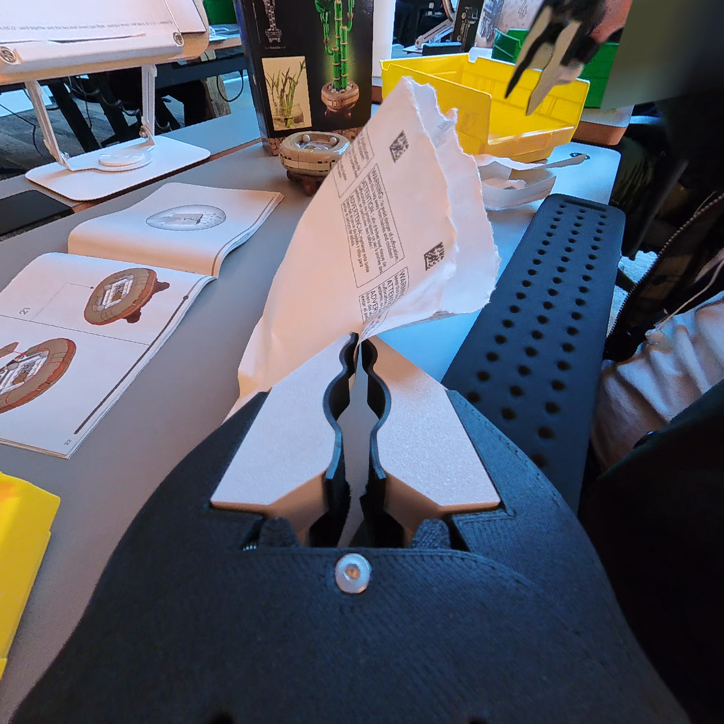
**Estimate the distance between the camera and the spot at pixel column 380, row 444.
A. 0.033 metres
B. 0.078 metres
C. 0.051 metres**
B. 0.078 metres

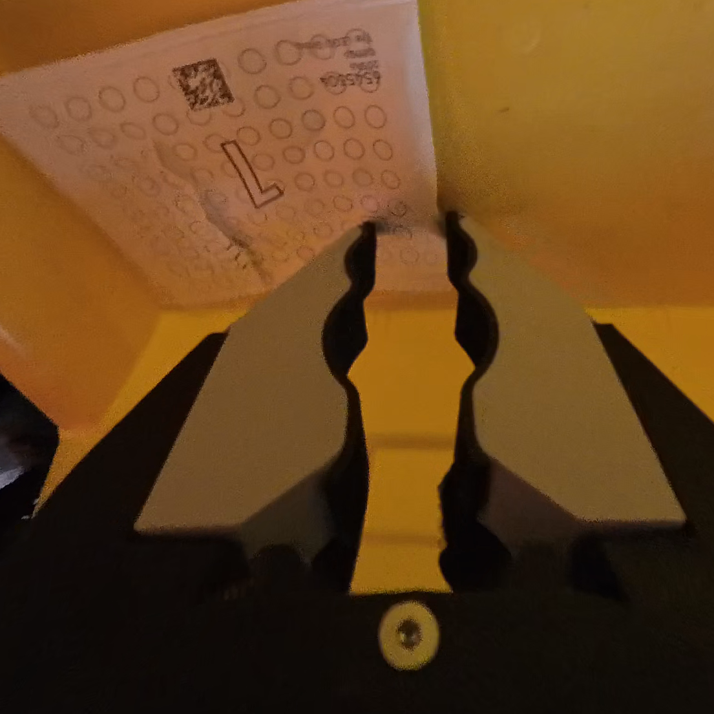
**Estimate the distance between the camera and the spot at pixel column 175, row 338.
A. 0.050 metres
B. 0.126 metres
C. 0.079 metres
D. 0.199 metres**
D. 0.199 metres

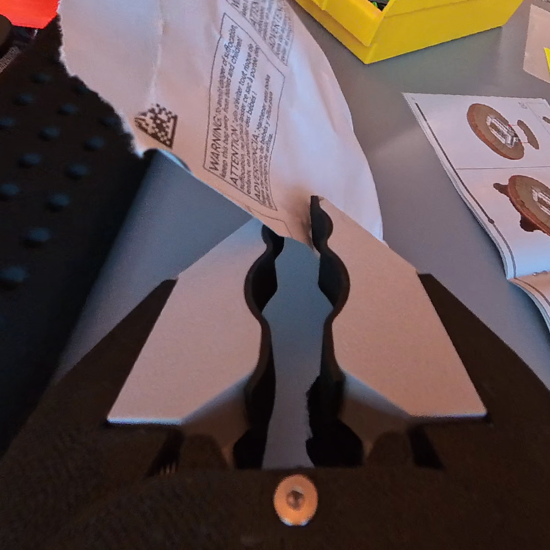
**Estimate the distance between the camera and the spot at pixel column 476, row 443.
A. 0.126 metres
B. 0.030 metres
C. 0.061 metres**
C. 0.061 metres

